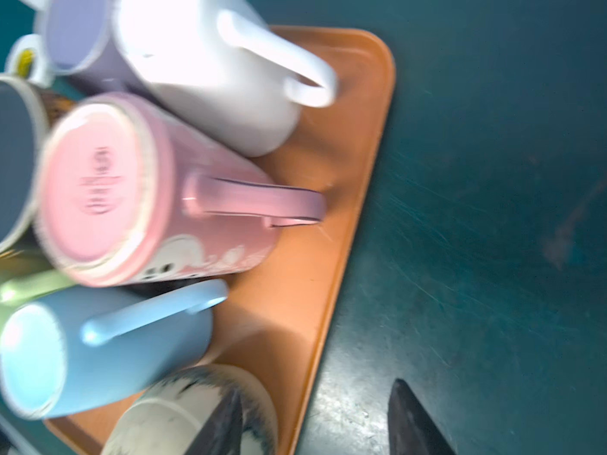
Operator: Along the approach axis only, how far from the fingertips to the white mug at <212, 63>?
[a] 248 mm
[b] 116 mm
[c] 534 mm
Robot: b
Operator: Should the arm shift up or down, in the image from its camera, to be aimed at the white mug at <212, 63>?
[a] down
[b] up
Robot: b
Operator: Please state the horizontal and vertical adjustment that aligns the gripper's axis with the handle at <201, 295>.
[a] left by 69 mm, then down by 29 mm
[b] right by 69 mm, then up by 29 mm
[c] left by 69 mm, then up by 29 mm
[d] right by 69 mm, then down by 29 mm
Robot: a
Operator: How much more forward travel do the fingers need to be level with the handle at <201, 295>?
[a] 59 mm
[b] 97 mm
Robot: b
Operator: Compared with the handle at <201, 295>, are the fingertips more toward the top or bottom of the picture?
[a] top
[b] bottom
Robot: b
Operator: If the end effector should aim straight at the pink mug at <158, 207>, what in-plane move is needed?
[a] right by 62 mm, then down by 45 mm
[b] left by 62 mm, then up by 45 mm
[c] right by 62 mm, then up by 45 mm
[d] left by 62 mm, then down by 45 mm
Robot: b
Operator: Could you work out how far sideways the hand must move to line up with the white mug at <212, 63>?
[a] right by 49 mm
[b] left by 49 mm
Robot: b
